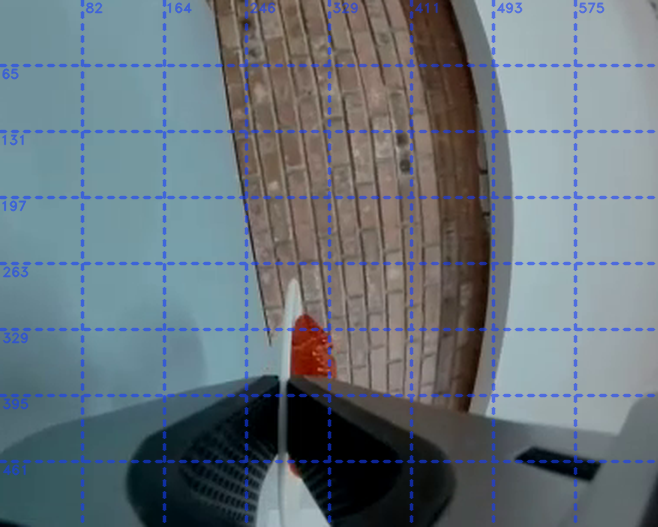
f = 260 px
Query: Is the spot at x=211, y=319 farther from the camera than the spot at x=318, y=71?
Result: no
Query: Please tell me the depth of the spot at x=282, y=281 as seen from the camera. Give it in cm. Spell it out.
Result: seventy centimetres
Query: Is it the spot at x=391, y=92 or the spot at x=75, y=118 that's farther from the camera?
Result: the spot at x=391, y=92
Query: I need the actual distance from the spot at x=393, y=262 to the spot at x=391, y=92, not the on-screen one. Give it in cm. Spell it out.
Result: forty-five centimetres
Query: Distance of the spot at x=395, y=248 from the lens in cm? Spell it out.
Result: seventy-two centimetres
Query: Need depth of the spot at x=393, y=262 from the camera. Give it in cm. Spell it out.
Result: seventy-three centimetres
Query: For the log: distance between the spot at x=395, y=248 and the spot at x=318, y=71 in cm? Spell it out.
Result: fifty-one centimetres
